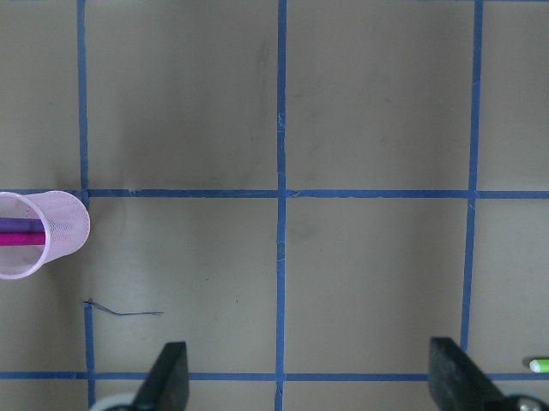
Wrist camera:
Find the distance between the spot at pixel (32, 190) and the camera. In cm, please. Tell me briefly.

Looks like 50.1 cm.

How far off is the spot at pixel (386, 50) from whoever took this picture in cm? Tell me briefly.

Roughly 48.6 cm from the viewpoint.

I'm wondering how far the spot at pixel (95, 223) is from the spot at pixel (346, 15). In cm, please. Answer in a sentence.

That's roughly 40.3 cm.

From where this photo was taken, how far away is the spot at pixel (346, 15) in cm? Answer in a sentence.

The camera is 48.2 cm from the spot at pixel (346, 15).

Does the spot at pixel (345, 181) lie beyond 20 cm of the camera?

Yes

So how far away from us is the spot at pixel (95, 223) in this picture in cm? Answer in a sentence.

The spot at pixel (95, 223) sits about 50.5 cm away.

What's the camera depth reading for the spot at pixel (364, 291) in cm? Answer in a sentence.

Its depth is about 51.3 cm.

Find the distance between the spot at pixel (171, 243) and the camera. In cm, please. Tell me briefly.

Around 50.7 cm.

